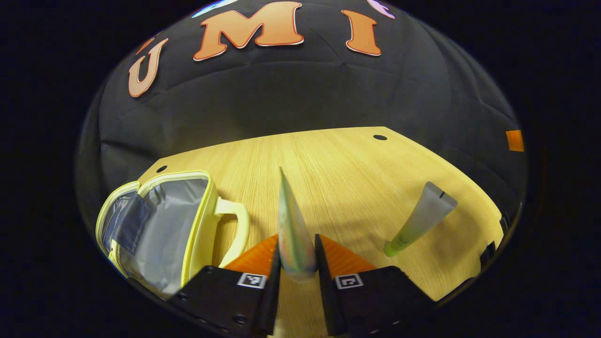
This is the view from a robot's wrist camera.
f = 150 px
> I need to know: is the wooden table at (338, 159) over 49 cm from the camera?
no
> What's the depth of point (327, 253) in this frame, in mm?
104 mm
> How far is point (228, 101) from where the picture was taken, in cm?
42.6 cm
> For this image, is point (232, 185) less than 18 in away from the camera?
yes
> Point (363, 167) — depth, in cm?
35.2 cm
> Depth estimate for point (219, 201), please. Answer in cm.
21.4 cm
